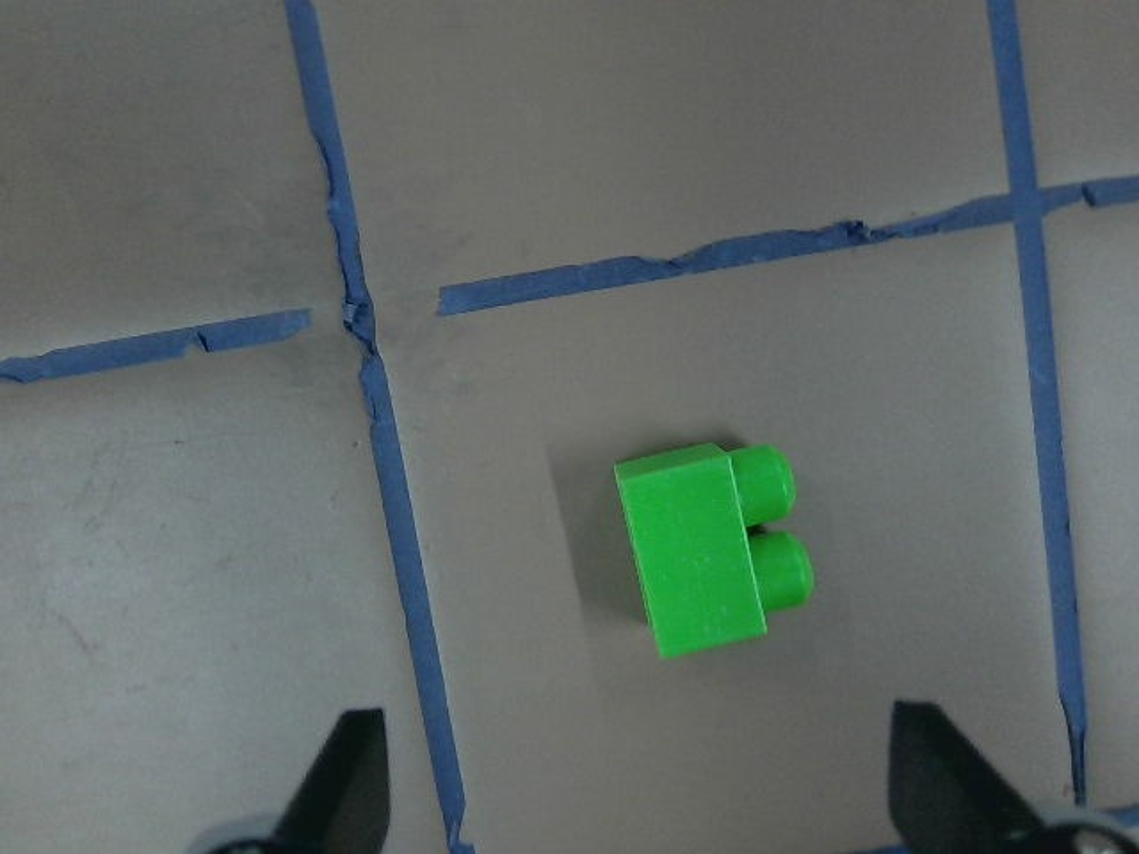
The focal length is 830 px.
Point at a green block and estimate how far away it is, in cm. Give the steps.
Location: (714, 577)
Opposite edges: (697, 445), (741, 639)
Span in pixels = √((741 - 697)² + (639 - 445)²) = 199 px
Real span ≈ 6.7 cm
Distance = focal length × real span / span in pixels = 830 × 6.7 / 199 = 27.9 cm
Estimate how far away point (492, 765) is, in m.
0.317
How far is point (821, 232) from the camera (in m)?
0.294
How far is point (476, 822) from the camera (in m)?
0.320
